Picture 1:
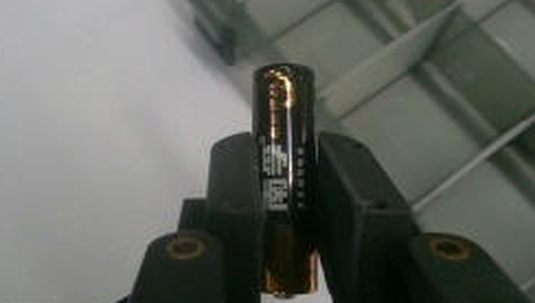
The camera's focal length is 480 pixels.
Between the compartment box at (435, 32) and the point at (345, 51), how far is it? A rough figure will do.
41 mm
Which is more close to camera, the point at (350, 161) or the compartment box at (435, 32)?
The point at (350, 161)
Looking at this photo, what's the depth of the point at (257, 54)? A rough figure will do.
186 mm
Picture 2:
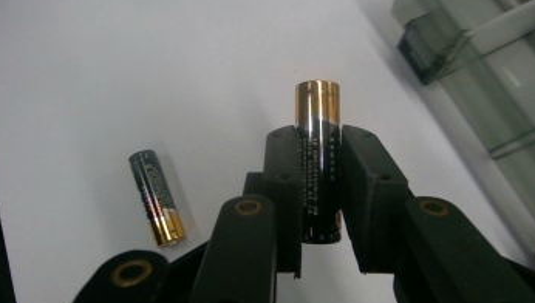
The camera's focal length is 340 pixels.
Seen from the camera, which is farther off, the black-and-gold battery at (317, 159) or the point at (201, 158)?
The point at (201, 158)
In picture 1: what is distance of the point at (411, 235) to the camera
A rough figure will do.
73 mm
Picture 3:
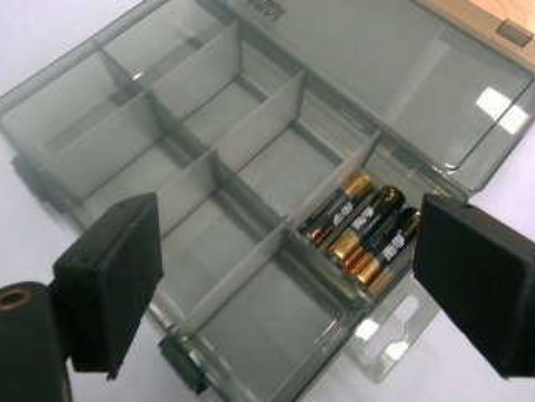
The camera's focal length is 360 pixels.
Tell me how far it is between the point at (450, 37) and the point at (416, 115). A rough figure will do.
67 mm
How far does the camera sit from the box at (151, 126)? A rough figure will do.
199 mm
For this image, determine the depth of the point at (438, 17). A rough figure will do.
247 mm
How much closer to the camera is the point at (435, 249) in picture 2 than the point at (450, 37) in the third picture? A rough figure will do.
187 mm
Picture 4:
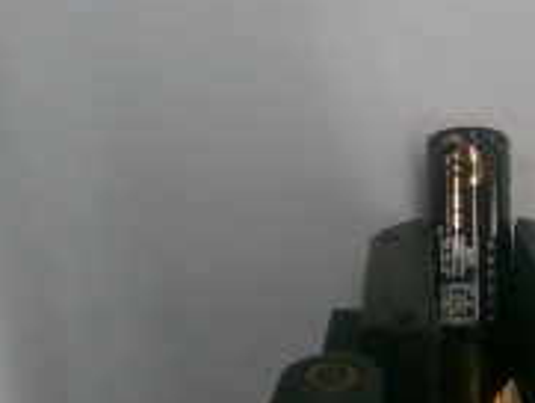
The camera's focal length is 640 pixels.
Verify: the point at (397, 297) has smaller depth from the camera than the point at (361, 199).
Yes
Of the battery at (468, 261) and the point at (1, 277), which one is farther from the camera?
The point at (1, 277)
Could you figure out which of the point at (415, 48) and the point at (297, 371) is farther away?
The point at (415, 48)
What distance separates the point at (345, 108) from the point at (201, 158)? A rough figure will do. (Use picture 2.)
81 mm
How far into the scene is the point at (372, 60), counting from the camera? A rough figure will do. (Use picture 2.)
181 mm
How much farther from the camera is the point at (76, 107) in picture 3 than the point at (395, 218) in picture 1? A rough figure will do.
139 mm
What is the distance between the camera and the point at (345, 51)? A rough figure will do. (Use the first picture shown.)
216 mm
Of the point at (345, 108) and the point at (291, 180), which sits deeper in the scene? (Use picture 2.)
The point at (345, 108)
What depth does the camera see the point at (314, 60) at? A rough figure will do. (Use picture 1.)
214 mm
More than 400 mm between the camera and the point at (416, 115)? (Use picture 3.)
No
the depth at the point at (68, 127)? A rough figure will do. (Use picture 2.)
200 mm
